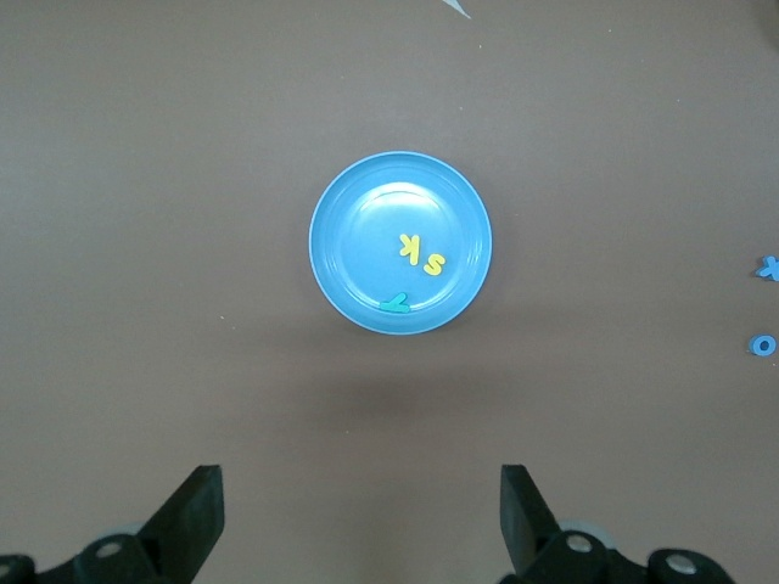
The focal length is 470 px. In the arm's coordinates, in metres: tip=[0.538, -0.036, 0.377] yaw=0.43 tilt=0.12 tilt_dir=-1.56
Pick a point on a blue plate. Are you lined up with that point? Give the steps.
Blue plate: at (402, 234)
Going straight down, the gripper lands at: (399, 288)
Offset right in the image ≈ 0.003 m
Offset up in the image ≈ 0.060 m
Image right, in the arm's axes = (cos(yaw), sin(yaw)) = (cos(0.43), sin(0.43)) = (0.909, 0.417)
Image up, in the arm's axes = (-sin(yaw), cos(yaw)) = (-0.417, 0.909)
Move = offset right × image right + offset up × image up = 0.003 × (0.909, 0.417) + 0.060 × (-0.417, 0.909) = (-0.022, 0.056) m
New position = tip + move = (0.538, -0.036) + (-0.022, 0.056) = (0.516, 0.020) m
Distance to move = √((-0.022)² + 0.056²) = 0.060 m
Lined up (within 0.02 m)? 0.060 ≥ 0.02, so no
